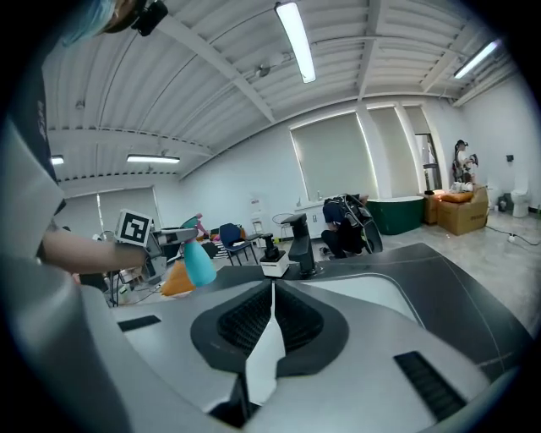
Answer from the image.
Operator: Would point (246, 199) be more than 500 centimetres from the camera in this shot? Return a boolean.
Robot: False
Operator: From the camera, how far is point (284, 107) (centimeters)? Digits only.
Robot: 227
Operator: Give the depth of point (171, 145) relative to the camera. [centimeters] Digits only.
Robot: 213
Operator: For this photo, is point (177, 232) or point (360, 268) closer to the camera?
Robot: point (177, 232)
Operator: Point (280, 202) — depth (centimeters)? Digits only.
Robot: 302
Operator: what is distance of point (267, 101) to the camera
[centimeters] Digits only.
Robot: 198
